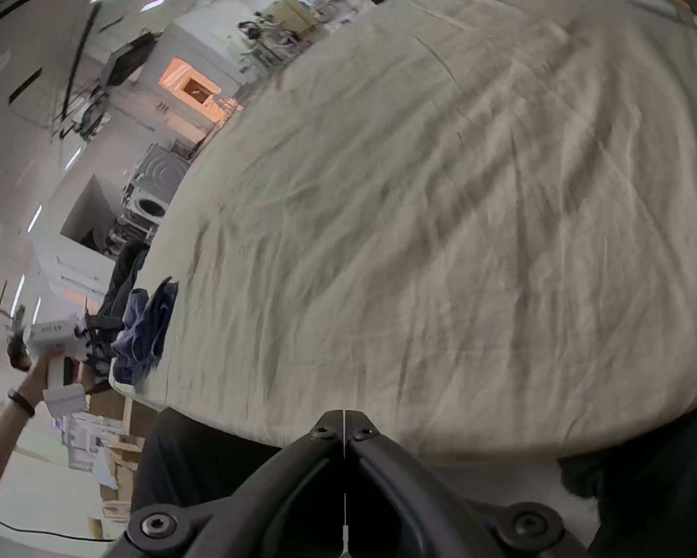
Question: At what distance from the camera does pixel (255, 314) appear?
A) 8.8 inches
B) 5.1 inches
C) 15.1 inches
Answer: A) 8.8 inches

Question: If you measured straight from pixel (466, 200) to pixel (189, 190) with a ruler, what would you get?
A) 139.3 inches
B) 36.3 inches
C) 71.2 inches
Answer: B) 36.3 inches

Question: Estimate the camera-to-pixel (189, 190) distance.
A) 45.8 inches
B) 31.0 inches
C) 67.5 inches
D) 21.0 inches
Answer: B) 31.0 inches

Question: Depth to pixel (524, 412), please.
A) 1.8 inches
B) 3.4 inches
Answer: B) 3.4 inches

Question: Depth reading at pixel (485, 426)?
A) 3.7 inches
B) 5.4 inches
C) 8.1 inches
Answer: A) 3.7 inches

